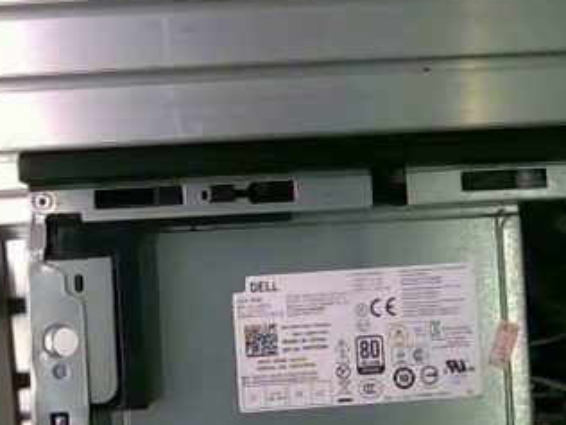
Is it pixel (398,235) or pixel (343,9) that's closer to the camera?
Pixel (398,235)
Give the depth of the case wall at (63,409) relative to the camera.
20.0 cm
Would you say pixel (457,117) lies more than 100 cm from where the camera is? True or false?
False
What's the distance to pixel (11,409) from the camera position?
35.7 cm
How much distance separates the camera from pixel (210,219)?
21.7 cm
